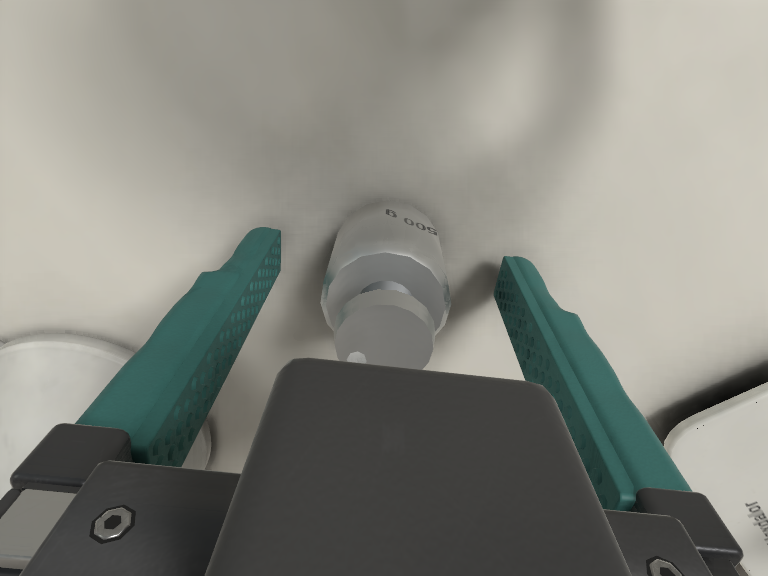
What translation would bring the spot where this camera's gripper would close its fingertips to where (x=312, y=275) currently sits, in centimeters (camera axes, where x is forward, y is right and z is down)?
(1.6, -3.2, 0.4)

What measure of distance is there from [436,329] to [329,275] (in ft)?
0.125

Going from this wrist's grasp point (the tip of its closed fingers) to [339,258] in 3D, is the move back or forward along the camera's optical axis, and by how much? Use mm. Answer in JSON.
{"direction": "back", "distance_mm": 32}

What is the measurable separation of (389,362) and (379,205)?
0.063 meters

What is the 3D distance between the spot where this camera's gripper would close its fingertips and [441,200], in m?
0.030

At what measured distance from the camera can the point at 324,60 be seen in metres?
0.146

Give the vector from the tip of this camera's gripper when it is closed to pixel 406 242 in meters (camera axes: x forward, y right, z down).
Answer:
(-0.033, 0.004, -0.004)

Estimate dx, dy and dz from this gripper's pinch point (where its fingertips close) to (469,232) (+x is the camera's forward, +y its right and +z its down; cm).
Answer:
(0.5, 3.0, -1.2)

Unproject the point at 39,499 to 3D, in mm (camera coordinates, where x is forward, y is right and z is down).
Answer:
(64, -48, 30)

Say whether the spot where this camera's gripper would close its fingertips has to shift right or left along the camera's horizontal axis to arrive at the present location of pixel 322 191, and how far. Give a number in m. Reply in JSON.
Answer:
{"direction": "left", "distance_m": 0.025}

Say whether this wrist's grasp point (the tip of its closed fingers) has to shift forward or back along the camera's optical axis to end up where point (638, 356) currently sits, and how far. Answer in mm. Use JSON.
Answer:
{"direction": "forward", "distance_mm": 32}

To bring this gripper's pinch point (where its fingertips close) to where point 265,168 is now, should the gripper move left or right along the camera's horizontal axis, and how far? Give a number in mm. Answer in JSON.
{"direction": "left", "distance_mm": 45}

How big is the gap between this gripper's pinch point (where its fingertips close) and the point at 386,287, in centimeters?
3.6

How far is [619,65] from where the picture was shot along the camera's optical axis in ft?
0.475

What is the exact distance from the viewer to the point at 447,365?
0.674ft

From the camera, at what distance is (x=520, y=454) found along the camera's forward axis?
4.1 centimetres

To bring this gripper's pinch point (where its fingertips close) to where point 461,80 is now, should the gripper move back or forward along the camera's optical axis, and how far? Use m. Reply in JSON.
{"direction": "back", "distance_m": 0.020}

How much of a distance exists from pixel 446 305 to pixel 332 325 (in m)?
0.037

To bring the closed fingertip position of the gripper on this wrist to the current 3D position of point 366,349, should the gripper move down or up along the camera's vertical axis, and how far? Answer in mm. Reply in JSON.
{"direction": "down", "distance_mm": 26}

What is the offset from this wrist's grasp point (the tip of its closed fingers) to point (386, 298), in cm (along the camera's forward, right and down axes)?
(-5.0, -0.2, 1.2)
